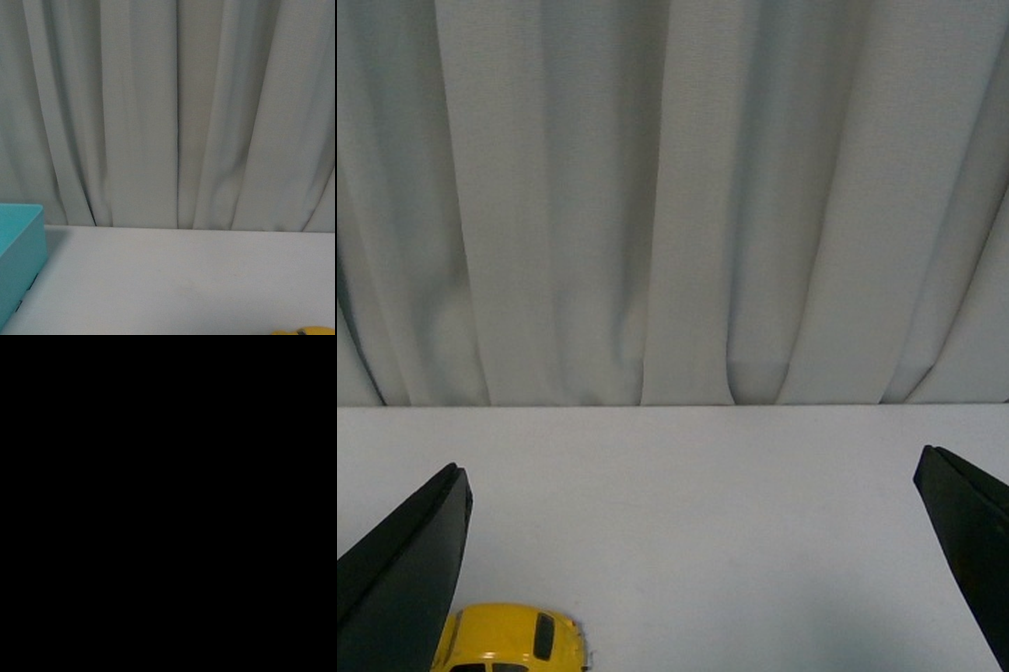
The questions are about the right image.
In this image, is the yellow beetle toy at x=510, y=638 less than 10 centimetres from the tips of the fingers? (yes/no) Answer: No
